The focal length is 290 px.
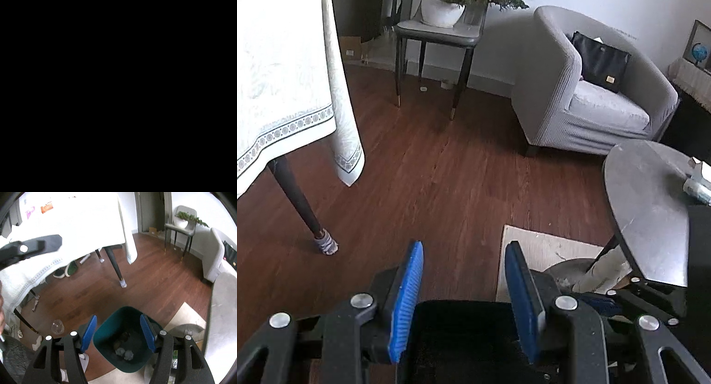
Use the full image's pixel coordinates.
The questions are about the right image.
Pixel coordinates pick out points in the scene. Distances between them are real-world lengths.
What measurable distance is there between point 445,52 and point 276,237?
4.702 feet

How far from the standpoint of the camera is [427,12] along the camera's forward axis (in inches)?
45.91

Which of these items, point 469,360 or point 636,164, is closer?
point 636,164

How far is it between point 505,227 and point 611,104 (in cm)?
69.6

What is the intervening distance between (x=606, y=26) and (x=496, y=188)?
1.137 m

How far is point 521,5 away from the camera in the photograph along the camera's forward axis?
1214 millimetres

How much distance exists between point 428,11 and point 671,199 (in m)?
1.305

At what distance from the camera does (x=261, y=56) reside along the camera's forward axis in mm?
248

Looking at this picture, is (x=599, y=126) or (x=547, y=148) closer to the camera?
(x=599, y=126)

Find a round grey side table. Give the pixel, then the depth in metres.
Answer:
[651, 203], 0.329 metres

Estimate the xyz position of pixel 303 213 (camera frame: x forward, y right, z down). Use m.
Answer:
(0.588, -0.403, 0.057)

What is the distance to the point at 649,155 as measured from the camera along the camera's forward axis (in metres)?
0.436

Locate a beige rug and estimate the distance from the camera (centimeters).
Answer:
(539, 249), 90.3 centimeters

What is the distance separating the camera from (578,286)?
623mm

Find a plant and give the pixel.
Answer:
(447, 9)

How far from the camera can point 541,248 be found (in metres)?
0.908

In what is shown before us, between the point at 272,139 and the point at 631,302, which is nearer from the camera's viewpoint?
the point at 631,302

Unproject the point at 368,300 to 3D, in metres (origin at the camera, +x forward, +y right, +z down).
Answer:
(0.083, -0.034, 0.035)

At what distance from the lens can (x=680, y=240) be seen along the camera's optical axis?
285 millimetres

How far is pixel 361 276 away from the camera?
0.702m

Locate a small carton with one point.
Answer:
(707,186)

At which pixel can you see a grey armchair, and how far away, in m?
(596,101), 1.050 m
